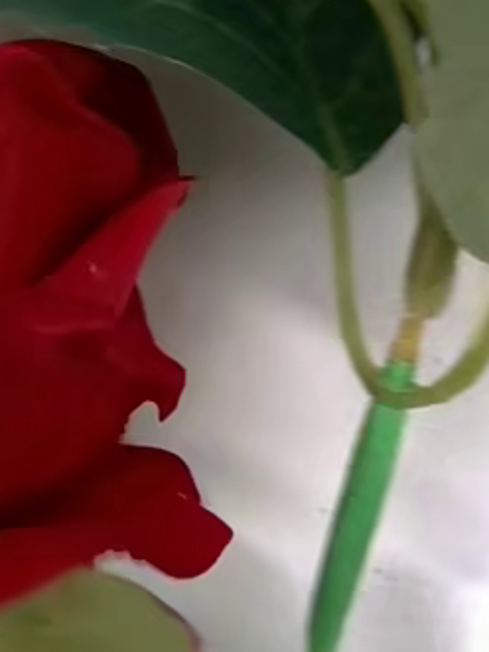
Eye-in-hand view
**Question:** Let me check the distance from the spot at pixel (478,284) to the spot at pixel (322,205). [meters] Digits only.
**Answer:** 0.026

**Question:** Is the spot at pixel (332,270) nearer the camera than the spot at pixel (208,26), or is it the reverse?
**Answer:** spot at pixel (208,26)

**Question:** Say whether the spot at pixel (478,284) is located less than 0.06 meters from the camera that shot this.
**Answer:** no

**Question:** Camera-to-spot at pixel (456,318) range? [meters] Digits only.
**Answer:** 0.120

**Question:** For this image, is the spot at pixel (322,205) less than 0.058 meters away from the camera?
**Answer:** no

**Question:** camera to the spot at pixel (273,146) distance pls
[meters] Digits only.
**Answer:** 0.119

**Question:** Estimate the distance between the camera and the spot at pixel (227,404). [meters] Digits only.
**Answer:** 0.124

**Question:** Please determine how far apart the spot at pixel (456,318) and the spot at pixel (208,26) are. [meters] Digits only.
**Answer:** 0.063

